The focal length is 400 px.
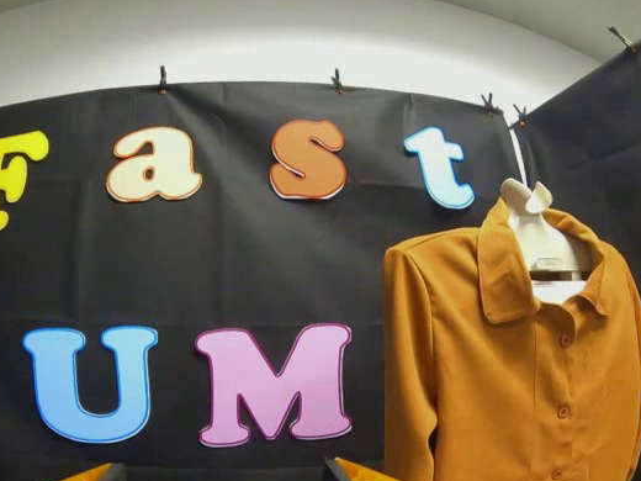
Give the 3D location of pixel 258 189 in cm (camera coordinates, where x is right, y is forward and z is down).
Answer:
(-15.1, 99.6, -14.9)

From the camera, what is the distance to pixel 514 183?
1.647 feet

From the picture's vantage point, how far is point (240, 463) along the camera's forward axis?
2.607 feet

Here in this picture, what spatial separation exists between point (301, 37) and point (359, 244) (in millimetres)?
860

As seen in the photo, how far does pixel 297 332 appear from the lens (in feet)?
3.023

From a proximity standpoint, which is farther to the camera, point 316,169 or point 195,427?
point 316,169

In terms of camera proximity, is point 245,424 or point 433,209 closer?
point 245,424

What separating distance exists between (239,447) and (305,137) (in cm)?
92.0

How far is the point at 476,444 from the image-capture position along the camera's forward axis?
370 millimetres

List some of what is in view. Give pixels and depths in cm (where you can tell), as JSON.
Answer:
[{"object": "orange shirt", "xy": [513, 379], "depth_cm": 40.5}, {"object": "hanger", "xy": [539, 232]}]

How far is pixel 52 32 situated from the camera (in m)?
1.044

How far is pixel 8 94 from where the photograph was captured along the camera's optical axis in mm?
925

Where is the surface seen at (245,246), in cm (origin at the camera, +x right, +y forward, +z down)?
(-17.6, 94.7, 1.4)

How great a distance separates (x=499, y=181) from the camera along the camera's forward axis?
4.039 ft

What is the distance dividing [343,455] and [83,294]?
781 mm

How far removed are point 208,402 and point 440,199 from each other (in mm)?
872

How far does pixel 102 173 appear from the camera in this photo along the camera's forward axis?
0.898m

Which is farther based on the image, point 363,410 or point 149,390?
point 363,410
